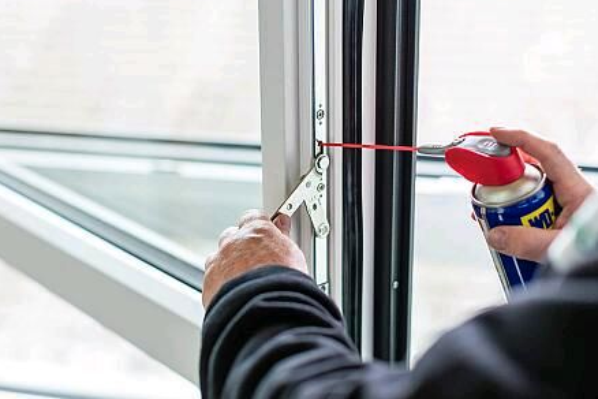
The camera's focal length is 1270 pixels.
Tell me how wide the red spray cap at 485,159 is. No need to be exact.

The breadth of the red spray cap at 485,159 is about 44 millimeters.

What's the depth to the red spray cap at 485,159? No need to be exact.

The distance between the lens and the red spray cap at 485,159 is 1076 millimeters.

